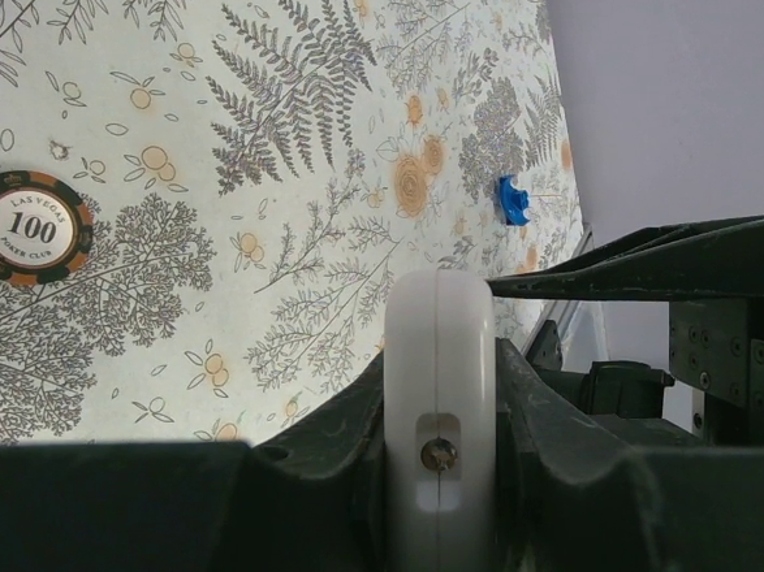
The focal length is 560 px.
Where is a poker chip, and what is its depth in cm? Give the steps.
Location: (25, 217)
Opposite edges: (25, 172), (25, 285)
Size in pixels = 285 - 172 = 113 px
Physical size ≈ 3.9 cm
Distance = focal length · physical size / size in pixels = 560 · 3.9 / 113 = 19.3 cm
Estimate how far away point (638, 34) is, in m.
0.653
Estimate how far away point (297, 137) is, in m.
0.307
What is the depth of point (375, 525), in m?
0.078
